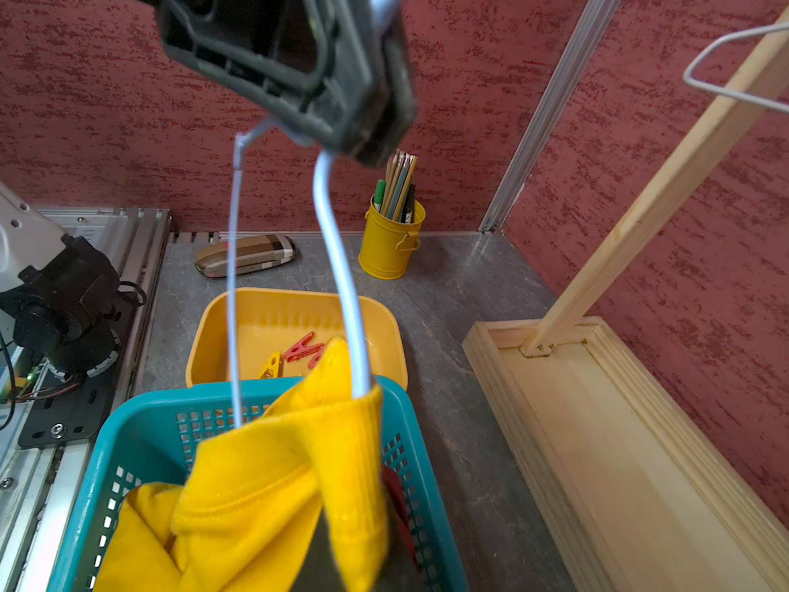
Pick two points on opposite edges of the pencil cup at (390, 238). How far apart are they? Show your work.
Real span ≈ 9.6 cm
Endpoints: (363, 234), (419, 243)
Span in pixels = √((419 − 363)² + (243 − 234)²) = 57 px
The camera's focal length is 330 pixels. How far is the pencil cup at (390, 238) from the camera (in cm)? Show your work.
Depth = focal length × real span / span in pixels = 330 × 9.6 / 57 = 55.6 cm
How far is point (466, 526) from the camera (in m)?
0.353
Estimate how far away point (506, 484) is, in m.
0.390
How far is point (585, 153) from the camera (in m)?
0.604
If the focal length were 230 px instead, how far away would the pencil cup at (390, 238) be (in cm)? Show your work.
Depth = focal length × real span / span in pixels = 230 × 9.6 / 57 = 38.7 cm
